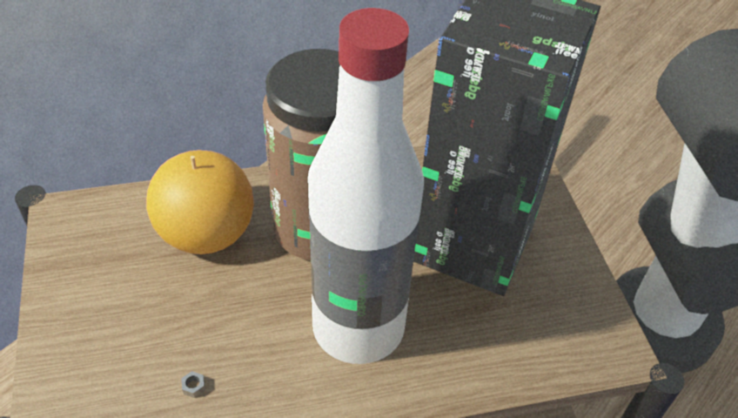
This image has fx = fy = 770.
Q: what is distance of the nut located at x=190, y=379 to the camera
Answer in cm. Use a full sentence.
A: The range from the camera to the nut located at x=190, y=379 is 47.0 centimeters.
Q: Quick one: depth of the bottle located at x=365, y=197? Answer in cm. Use a full sentence.
A: Along the camera's viewing axis, the bottle located at x=365, y=197 is 37.5 centimeters out.
Q: Let me know whether the surface at x=674, y=329 is farther from the camera than 100 centimeters.
A: No
Q: When you look at this picture and think about how far things are from the camera, which would you say is nearer, the surface at x=721, y=307 or the box located at x=496, y=131? Use a full sentence.
A: Between the box located at x=496, y=131 and the surface at x=721, y=307, the nearer to the camera turns out to be the box located at x=496, y=131.
Q: Which one's further back, the surface at x=630, y=154 or the surface at x=45, y=298? Use a full sentence.
A: Comparing the surface at x=45, y=298 and the surface at x=630, y=154, the more distant object is the surface at x=630, y=154.
Q: Is the surface at x=391, y=146 nearer to the camera than the surface at x=204, y=174, or the other way round? Use a full sentence.
A: Between the surface at x=204, y=174 and the surface at x=391, y=146, the one that comes first in depth is the surface at x=391, y=146.
Q: What is the depth value of the surface at x=387, y=14? Answer in cm. Use a full sentence.
A: The z-distance from the camera to the surface at x=387, y=14 is 33.9 centimeters.
